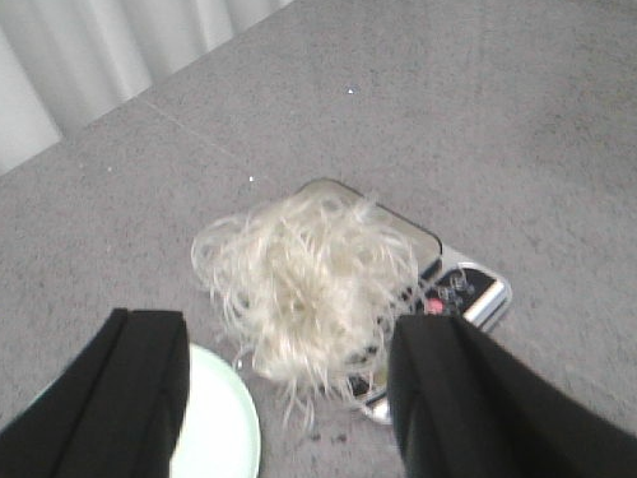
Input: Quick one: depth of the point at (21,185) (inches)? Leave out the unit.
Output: 26.2
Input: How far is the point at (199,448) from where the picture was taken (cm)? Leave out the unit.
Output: 42.8
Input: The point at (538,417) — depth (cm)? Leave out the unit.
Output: 8.1
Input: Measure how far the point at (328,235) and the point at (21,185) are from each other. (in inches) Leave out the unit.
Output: 16.0
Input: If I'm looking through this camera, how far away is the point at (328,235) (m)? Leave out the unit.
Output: 0.434
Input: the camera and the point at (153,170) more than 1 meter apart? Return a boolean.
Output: false
